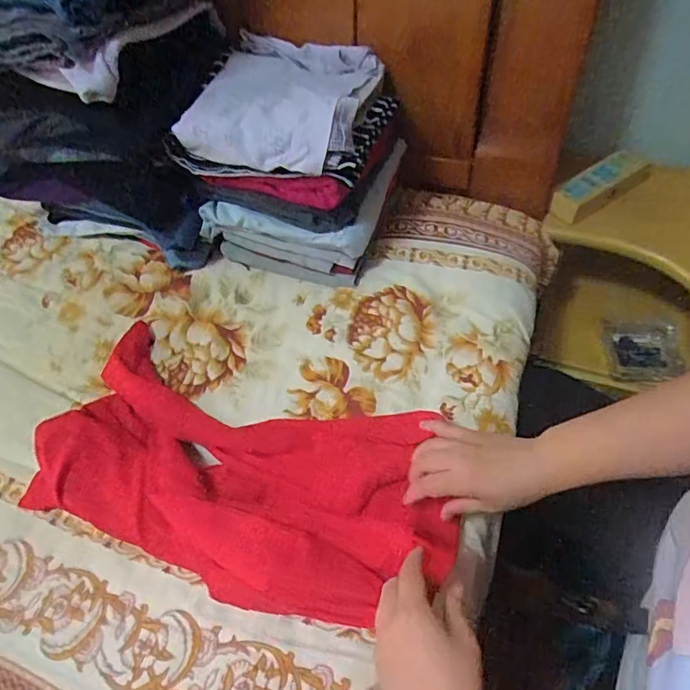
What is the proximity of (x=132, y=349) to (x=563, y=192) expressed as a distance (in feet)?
2.246

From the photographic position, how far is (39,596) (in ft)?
1.651

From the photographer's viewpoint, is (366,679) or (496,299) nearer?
(366,679)

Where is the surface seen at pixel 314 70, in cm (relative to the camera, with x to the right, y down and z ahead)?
(-4.1, -37.4, 68.6)

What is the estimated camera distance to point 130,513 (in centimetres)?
50.5

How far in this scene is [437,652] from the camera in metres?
0.345

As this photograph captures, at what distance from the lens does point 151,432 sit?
0.577 m

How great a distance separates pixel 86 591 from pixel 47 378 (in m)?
0.294

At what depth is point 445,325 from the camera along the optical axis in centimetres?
65.2

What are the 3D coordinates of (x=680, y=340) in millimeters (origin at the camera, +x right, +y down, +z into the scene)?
(537, -8, 804)

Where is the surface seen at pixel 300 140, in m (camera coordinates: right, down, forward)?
(-0.051, -0.233, 0.572)

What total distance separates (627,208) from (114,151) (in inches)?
29.69

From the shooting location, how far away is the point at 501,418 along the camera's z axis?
57.5 cm

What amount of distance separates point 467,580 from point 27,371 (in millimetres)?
608

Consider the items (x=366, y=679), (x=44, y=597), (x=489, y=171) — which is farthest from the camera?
(x=489, y=171)

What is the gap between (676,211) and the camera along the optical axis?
76.9 cm

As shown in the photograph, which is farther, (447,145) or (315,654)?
(447,145)

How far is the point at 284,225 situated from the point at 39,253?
41.2 centimetres

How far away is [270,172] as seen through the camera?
1.967 ft

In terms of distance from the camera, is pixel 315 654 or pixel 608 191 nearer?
pixel 315 654

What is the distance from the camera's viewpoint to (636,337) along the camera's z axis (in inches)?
33.09

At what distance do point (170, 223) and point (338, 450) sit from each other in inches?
16.54

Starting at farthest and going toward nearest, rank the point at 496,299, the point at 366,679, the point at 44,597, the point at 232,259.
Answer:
1. the point at 232,259
2. the point at 496,299
3. the point at 44,597
4. the point at 366,679
